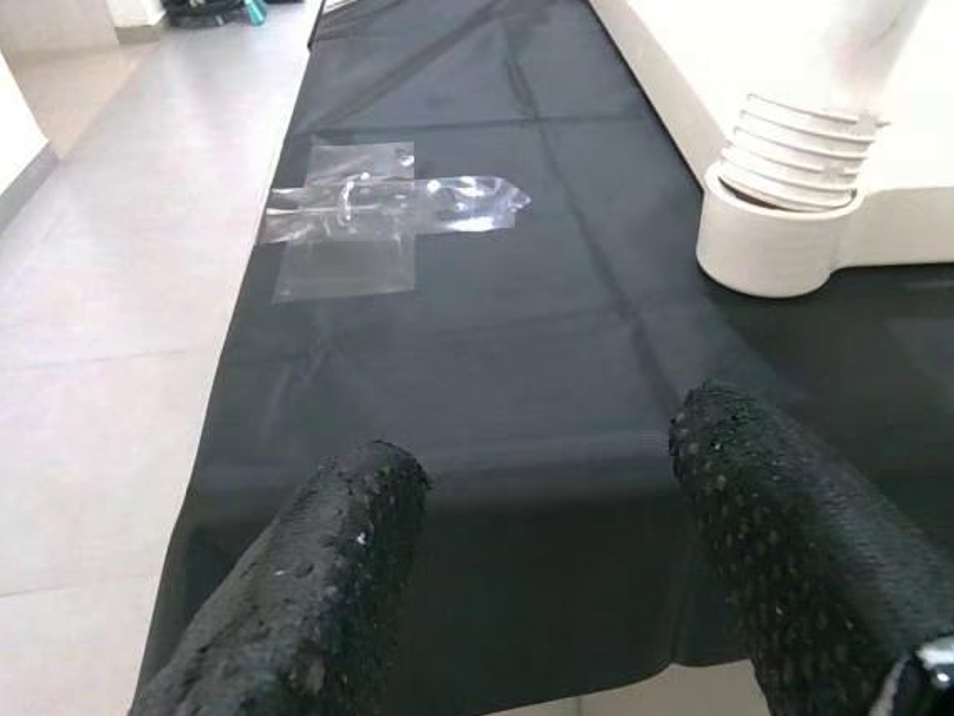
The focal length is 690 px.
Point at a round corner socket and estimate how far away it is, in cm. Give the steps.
Pixel: (760, 250)
Endpoints: (701, 222), (839, 251)
Size in the image = sqrt((839 - 701)^2 + (251 - 222)^2) = 141 px
Physical size ≈ 5.8 cm
Distance from the camera = focal length * physical size / size in the image = 690 * 5.8 / 141 = 28.4 cm
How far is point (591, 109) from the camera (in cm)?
43.2
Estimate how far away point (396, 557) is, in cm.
8.5
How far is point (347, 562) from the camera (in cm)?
6.9
